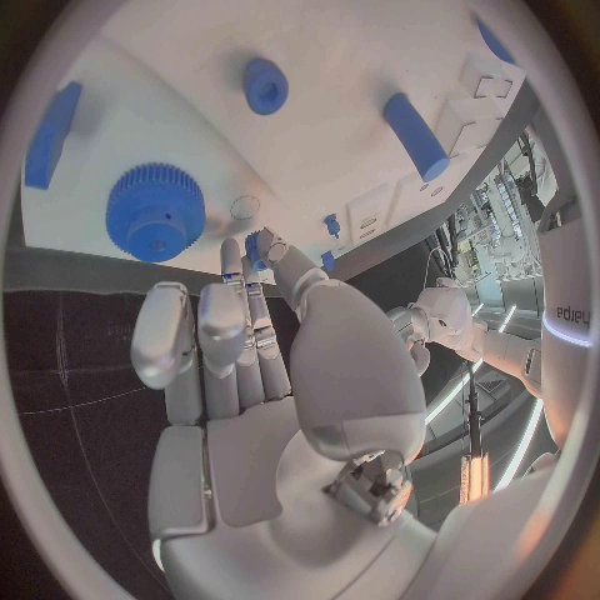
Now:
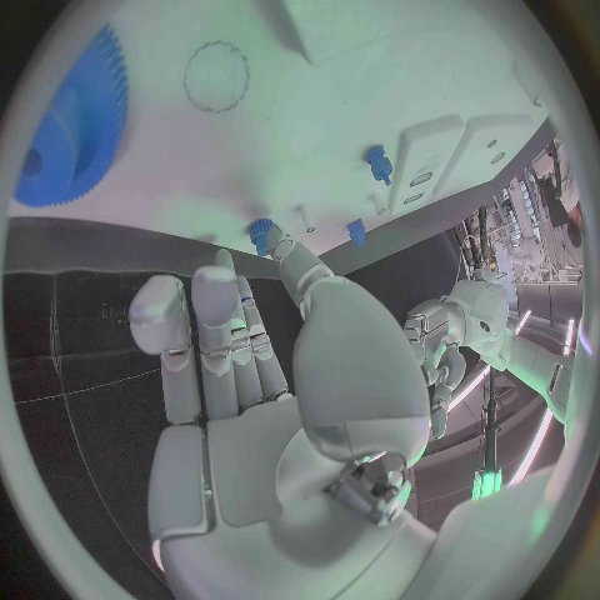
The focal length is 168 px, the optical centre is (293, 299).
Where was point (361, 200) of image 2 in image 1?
[327, 241]
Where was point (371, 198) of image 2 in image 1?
[334, 239]
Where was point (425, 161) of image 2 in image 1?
[367, 214]
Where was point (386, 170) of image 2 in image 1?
[336, 230]
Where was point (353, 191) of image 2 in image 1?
[319, 238]
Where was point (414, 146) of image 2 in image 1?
[354, 211]
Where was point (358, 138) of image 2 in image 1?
[316, 214]
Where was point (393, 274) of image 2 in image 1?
[370, 287]
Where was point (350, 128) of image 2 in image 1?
[311, 212]
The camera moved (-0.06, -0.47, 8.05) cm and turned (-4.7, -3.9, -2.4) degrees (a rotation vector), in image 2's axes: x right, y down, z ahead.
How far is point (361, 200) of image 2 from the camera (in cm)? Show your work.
In image 1: (327, 241)
Lens distortion: too large to triangulate
Estimated depth ≈ 15.7 cm
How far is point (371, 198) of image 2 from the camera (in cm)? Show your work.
In image 1: (334, 239)
Lens distortion: too large to triangulate
Estimated depth ≈ 15.4 cm
